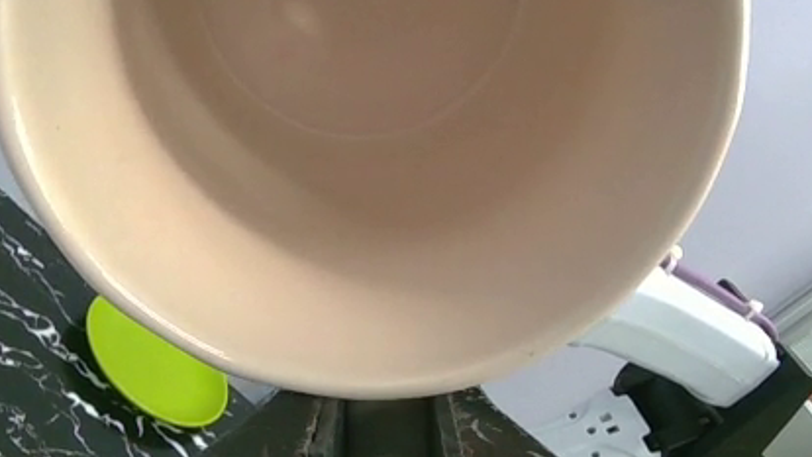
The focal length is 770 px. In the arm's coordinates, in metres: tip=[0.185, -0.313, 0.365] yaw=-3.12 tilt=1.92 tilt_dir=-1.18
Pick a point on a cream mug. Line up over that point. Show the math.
Cream mug: pixel (367, 69)
Going straight down, the gripper lands: below the picture
Offset right in the picture ≈ -0.043 m
Offset up in the picture ≈ -0.004 m
Picture right, in the arm's axes = (cos(yaw), sin(yaw)) = (cos(-3.12), sin(-3.12)) = (-1.000, -0.022)
Picture up, in the arm's axes = (-sin(yaw), cos(yaw)) = (0.022, -1.000)
Move = offset right × picture right + offset up × picture up = -0.043 × (-1.000, -0.022) + (-0.004) × (0.022, -1.000) = (0.043, 0.005) m
Target = tip + move = (0.185, -0.313) + (0.043, 0.005) = (0.228, -0.308) m
Distance to move = √(0.043² + 0.005²) = 0.043 m
Already lined up (within 0.02 m)? 0.043 ≥ 0.02, so no
